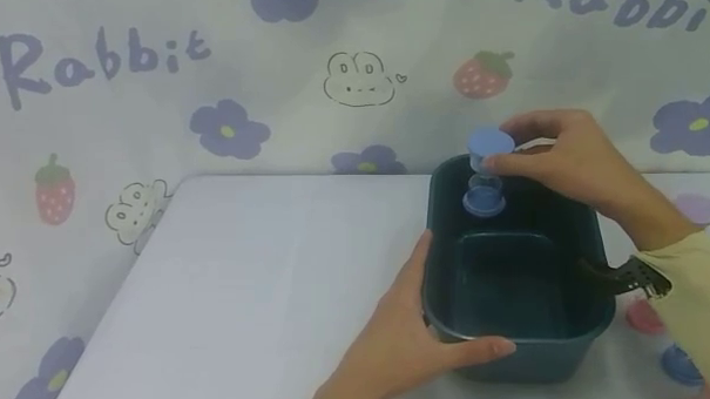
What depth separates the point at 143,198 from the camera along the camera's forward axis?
0.772m

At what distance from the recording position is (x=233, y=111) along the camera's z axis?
771mm

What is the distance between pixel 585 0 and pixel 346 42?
0.270m

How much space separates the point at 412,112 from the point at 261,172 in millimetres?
278

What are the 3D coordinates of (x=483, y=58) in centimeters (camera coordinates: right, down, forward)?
(15.3, -18.7, 63.1)

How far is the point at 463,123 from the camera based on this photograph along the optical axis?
719mm

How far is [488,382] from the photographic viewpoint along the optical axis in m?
0.553

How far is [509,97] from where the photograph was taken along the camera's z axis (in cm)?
67.0

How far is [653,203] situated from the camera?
0.394m

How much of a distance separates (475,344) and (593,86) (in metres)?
0.385

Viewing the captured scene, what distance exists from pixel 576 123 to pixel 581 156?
1.56 inches

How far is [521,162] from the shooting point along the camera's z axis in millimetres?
449

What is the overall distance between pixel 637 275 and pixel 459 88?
355mm

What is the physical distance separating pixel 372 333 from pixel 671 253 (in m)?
0.245

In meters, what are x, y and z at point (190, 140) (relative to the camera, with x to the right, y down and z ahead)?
(-0.236, -0.096, 0.802)

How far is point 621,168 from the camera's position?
41.1 cm

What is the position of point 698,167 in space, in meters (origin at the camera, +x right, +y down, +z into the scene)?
(0.463, -0.047, 0.708)

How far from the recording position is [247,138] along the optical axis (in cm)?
80.1
